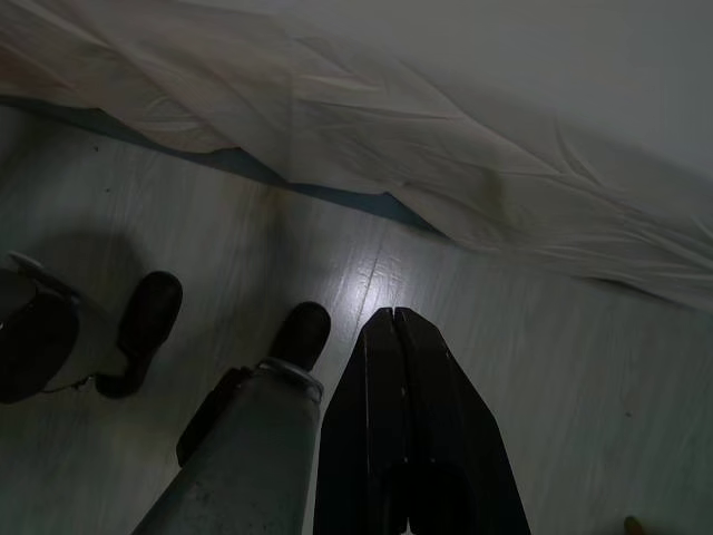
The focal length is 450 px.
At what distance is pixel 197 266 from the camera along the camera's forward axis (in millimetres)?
649

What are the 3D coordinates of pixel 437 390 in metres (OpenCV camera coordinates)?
(0.013, 0.021, 0.075)

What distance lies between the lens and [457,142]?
0.270 m

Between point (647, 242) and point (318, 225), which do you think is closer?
point (647, 242)

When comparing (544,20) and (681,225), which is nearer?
(544,20)

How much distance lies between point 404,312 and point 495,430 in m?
0.033

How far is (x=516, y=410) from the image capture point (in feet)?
2.264

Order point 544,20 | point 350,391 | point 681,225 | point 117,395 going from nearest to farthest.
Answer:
point 350,391
point 544,20
point 681,225
point 117,395

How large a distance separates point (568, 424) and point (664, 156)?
561 mm

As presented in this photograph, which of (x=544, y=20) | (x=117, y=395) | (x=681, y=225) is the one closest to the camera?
(x=544, y=20)

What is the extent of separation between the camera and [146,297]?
630mm

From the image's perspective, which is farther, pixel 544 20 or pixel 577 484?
pixel 577 484

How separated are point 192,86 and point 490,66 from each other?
18.2 centimetres

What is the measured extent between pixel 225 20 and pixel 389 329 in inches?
8.13

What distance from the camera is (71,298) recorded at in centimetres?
36.0

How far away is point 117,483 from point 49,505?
0.096m

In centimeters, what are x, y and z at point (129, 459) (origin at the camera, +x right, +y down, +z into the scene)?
(-32.7, 28.5, 64.7)

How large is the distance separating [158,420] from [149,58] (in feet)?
1.786

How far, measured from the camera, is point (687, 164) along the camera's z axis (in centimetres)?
25.9

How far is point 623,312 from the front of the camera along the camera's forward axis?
0.703m

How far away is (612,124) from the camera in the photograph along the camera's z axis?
0.806ft

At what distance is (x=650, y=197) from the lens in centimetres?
28.4

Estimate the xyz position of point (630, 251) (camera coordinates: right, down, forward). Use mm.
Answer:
(224, -9, 369)
